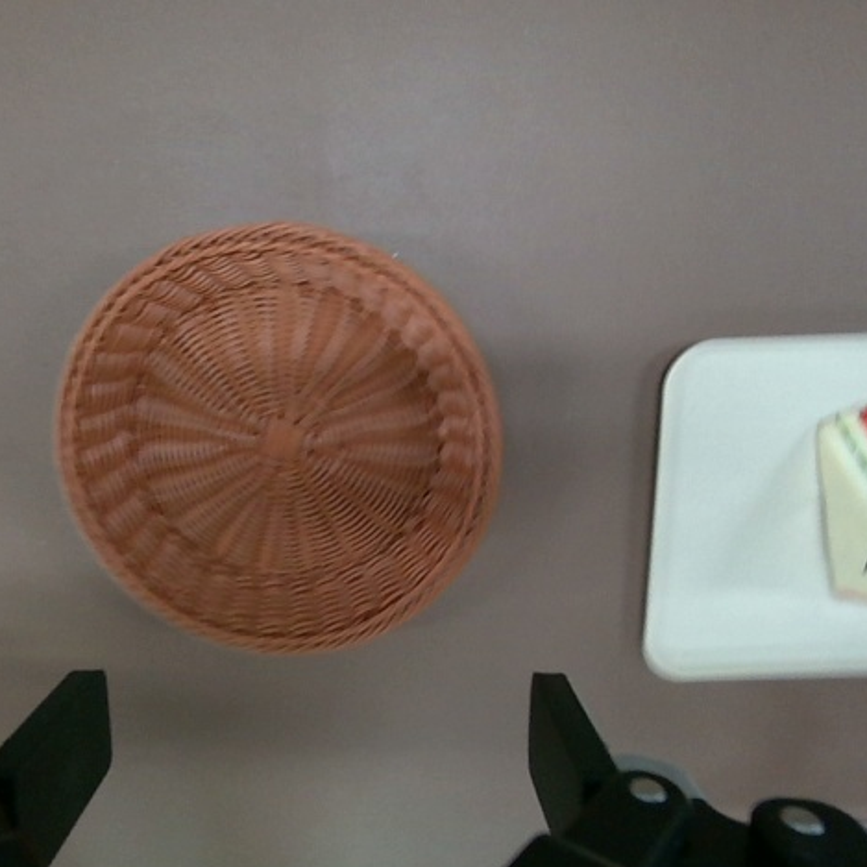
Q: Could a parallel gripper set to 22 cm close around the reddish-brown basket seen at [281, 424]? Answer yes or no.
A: No.
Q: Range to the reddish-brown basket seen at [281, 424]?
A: 51.3 cm.
